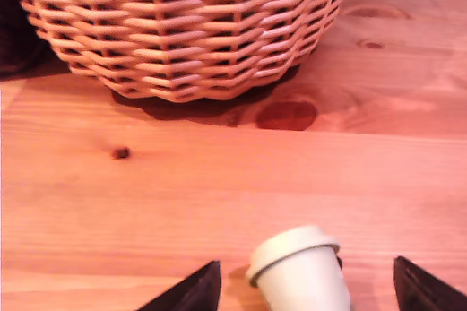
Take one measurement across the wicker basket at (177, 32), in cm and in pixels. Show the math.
Physical span ≈ 15.2 cm
Opposite edges: (38, 32), (323, 32)
Span in the image = 323 - 38 = 285 px
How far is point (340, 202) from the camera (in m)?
0.195
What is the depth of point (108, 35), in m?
0.185
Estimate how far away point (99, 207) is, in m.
0.185
